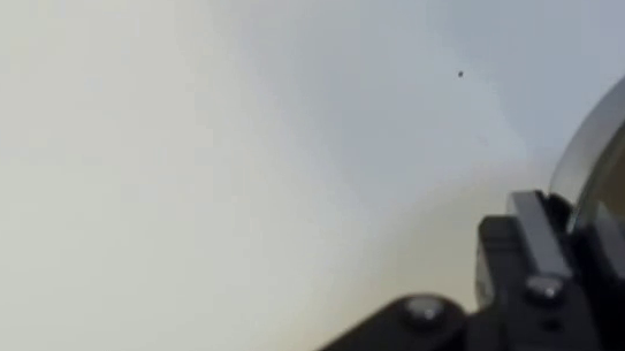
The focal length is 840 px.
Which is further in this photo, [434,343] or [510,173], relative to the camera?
[510,173]

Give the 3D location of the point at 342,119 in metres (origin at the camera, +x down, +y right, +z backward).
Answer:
(-0.016, 0.009, -0.244)

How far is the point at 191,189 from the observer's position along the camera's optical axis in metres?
0.257

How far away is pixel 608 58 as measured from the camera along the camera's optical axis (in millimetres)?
229

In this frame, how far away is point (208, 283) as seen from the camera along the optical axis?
27.1 cm

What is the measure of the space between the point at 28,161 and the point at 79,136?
0.059 feet

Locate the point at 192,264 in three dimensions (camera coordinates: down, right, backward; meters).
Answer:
(0.027, -0.037, -0.268)

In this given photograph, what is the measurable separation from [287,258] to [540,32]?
0.103 metres

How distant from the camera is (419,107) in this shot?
0.787 ft

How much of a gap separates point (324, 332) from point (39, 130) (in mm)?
106

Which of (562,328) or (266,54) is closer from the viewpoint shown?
(562,328)

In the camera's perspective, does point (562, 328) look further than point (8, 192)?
No

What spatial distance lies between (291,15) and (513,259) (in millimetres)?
113

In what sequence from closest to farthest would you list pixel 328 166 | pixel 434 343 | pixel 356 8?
1. pixel 434 343
2. pixel 356 8
3. pixel 328 166

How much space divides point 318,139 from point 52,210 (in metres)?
0.083

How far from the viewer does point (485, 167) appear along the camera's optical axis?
246 mm

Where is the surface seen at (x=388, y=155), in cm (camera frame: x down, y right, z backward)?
(-0.6, 2.3, -24.7)

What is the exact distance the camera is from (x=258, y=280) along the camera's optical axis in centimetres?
26.9

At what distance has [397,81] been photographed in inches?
9.33

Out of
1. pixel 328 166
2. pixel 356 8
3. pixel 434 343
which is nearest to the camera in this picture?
pixel 434 343

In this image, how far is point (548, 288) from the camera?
12.5 centimetres

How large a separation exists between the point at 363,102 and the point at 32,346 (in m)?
0.137

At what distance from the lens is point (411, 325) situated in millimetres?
116
